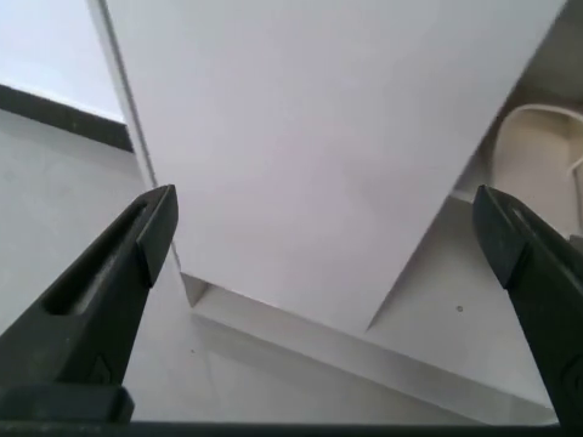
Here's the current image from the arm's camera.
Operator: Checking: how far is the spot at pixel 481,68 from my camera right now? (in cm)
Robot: About 24.3 cm.
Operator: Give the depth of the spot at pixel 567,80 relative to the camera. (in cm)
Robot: Maybe 48.6 cm.
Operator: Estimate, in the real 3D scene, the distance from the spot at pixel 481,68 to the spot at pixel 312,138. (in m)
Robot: Approximately 0.131 m.
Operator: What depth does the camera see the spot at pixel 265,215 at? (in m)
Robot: Depth: 0.405 m.
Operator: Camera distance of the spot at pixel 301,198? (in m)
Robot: Close to 0.373 m.
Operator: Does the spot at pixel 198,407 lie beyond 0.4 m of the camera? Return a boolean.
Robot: True
